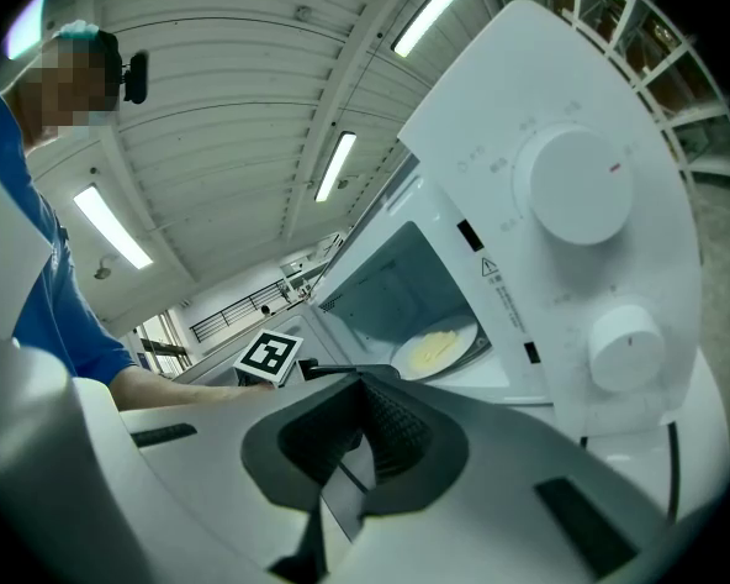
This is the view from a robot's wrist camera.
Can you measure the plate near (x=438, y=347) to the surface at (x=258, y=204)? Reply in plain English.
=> The actual distance between the plate near (x=438, y=347) and the surface at (x=258, y=204) is close to 292 cm.
